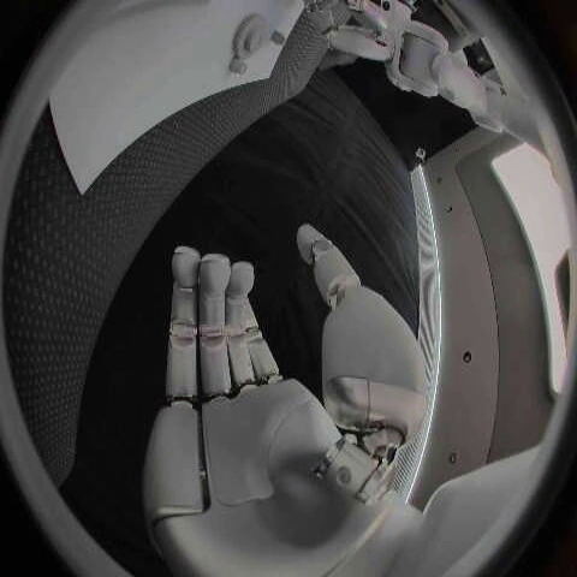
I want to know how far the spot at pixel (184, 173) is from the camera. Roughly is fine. 23cm
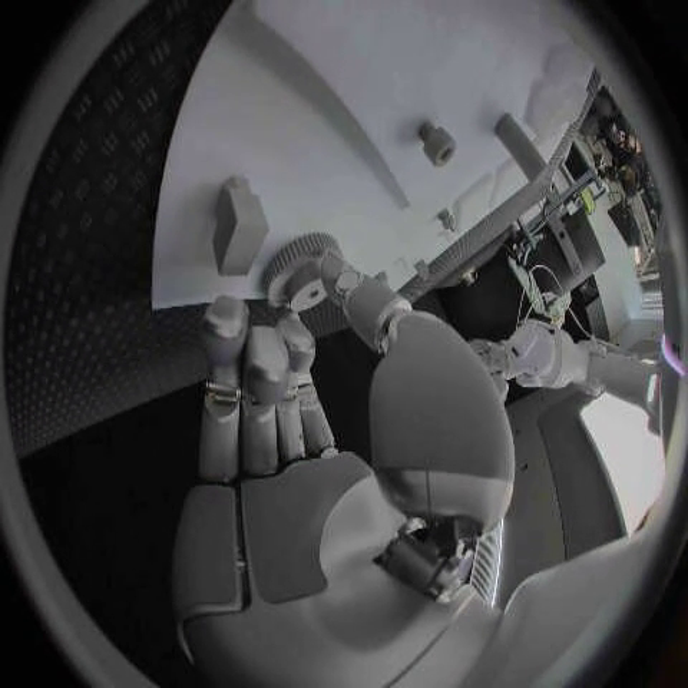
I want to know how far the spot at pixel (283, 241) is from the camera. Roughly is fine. 10cm
